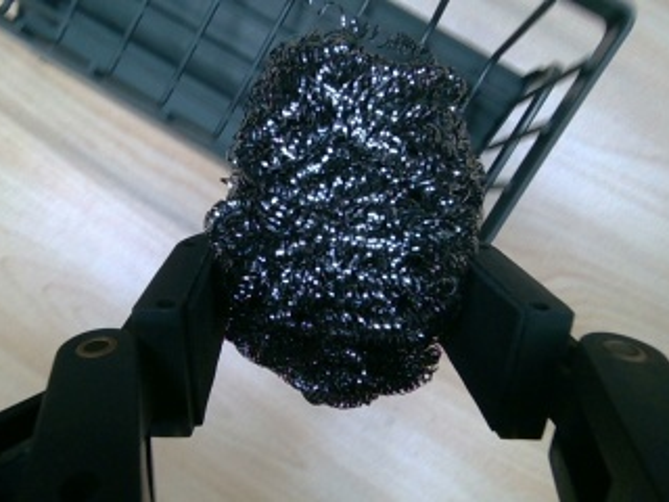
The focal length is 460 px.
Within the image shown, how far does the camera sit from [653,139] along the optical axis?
230mm

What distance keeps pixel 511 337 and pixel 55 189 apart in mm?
244

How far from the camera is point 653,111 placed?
22.8 centimetres

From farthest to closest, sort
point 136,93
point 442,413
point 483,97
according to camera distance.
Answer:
point 442,413 → point 136,93 → point 483,97

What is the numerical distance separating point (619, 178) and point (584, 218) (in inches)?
0.97

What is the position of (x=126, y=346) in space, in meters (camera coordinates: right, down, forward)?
(-0.032, 0.015, 0.067)

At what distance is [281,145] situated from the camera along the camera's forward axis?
0.075 metres

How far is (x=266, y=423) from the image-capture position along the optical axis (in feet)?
0.802

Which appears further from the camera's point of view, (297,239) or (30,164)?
(30,164)

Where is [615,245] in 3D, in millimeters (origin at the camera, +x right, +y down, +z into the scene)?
(137, -3, 234)

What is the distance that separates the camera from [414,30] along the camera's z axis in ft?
0.626

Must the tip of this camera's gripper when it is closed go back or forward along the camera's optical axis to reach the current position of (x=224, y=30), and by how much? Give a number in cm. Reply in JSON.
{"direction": "forward", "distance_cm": 8.7}

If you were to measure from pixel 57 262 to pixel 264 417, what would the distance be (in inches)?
5.60

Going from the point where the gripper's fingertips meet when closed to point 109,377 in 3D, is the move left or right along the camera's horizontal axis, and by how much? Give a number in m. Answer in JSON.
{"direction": "left", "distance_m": 0.030}

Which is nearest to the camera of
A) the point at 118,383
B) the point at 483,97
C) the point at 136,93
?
the point at 118,383

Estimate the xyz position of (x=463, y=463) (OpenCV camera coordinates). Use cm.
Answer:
(6.7, 11.2, 24.5)

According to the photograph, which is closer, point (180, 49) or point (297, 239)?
point (297, 239)

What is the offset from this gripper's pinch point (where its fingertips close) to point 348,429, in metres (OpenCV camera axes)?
(0.008, 0.089, 0.131)

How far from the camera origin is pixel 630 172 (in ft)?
0.758

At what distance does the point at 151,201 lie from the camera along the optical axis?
23.4 centimetres

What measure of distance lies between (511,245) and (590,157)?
0.056 m

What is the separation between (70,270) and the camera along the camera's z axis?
238 mm

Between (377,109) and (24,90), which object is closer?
(377,109)

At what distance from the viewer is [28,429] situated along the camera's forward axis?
6.2 centimetres

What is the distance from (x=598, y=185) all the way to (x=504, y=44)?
0.082 metres

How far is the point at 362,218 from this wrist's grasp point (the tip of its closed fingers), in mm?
39
